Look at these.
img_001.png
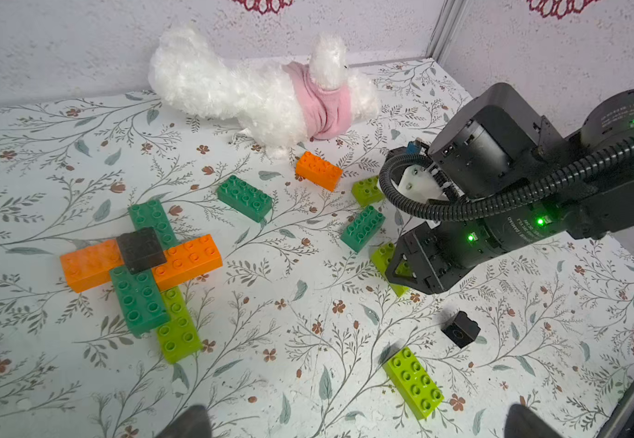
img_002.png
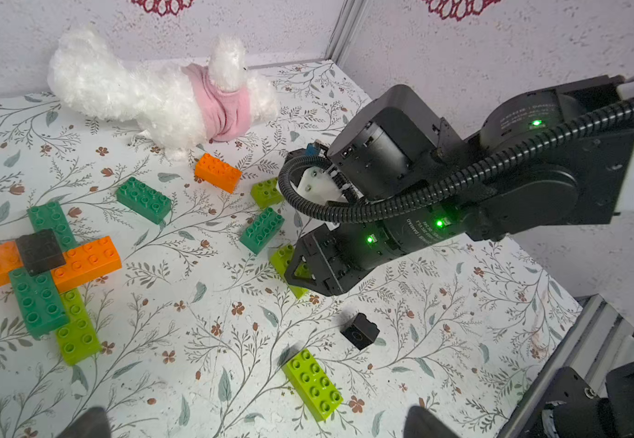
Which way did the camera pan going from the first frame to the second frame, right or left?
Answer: right
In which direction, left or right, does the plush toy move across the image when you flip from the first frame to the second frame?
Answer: left
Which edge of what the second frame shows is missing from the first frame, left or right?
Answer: right
